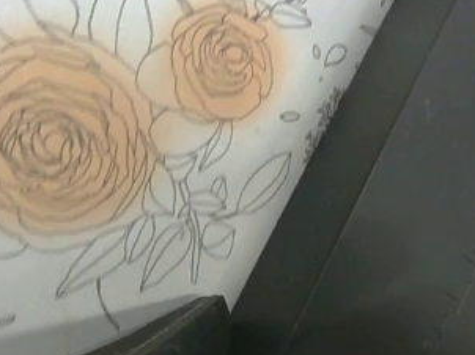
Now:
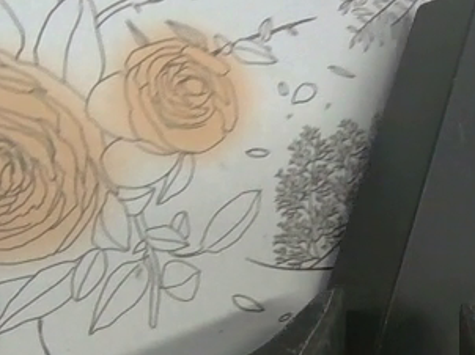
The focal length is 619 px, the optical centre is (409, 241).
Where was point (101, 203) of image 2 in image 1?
[149, 172]
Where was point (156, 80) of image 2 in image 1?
[199, 50]
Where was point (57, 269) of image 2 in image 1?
[112, 235]
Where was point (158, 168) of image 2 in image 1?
[200, 136]
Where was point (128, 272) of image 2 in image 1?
[173, 235]
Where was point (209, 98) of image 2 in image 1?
[248, 64]
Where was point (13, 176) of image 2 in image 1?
[72, 151]
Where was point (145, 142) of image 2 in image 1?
[189, 111]
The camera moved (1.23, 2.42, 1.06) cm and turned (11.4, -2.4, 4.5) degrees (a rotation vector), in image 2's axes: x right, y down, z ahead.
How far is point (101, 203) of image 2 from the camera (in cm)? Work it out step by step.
Match in image 1: (149, 172)
Lens distortion: small
Without the rotation = (149, 172) rotated by (-11.4, 2.4, -4.5) degrees = (179, 315)
Shift in y = 315 - 203 = 112 px
Pixels from centre = 315 - 241 = 74 px
Depth = (focal length * move down - pixels from centre * move ahead) / shift = (619 * 2.42 - 74 * 1.06) / 112 = (1497.98 - 78.44) / 112 = 1419.54 / 112 = 12.7 cm
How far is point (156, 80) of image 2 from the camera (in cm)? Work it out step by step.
Match in image 1: (199, 50)
Lens distortion: small
Without the rotation = (199, 50) rotated by (-11.4, 2.4, -4.5) degrees = (226, 195)
Shift in y = 195 - 80 = 115 px
Pixels from centre = 195 - 241 = -46 px
Depth = (focal length * move down - pixels from centre * move ahead) / shift = (619 * 2.42 - (-46) * 1.06) / 115 = (1497.98 - (-48.76)) / 115 = 1546.74 / 115 = 13.4 cm
